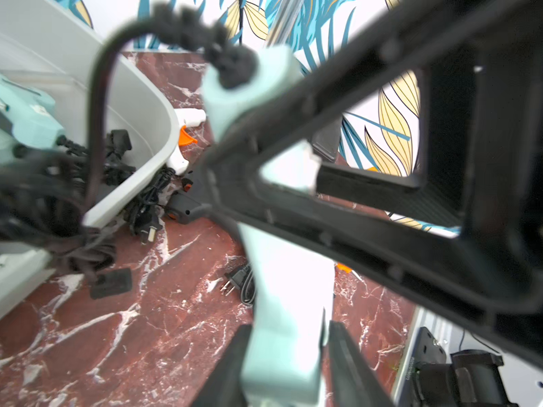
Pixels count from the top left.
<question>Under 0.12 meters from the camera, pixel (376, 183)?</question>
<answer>Yes</answer>
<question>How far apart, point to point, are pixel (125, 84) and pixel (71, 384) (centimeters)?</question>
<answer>That's roughly 30.8 centimeters.</answer>
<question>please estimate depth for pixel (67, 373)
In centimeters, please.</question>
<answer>Its depth is about 22.3 centimeters.</answer>
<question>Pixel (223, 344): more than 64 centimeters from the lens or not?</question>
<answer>No</answer>
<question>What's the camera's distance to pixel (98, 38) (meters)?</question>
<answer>Its depth is about 0.292 meters.</answer>
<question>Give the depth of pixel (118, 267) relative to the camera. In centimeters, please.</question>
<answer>About 27.7 centimeters.</answer>
